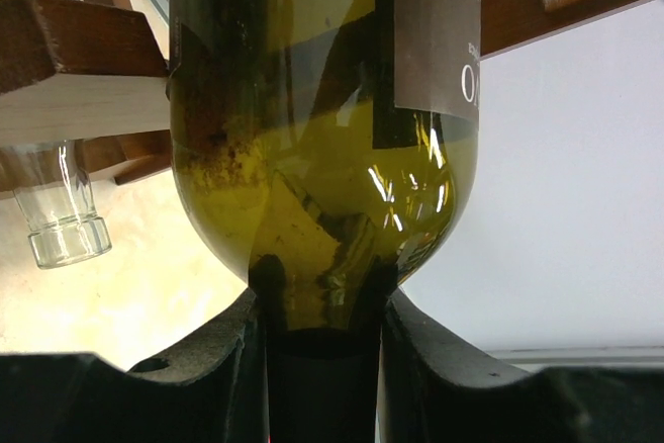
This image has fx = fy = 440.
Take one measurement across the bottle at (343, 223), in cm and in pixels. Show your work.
Actual size ≈ 6.1 cm
Endpoints: (192, 223), (455, 223)
Size in pixels = 455 - 192 = 263 px
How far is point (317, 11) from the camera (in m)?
0.08
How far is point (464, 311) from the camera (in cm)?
58.5
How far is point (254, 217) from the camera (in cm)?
9.2
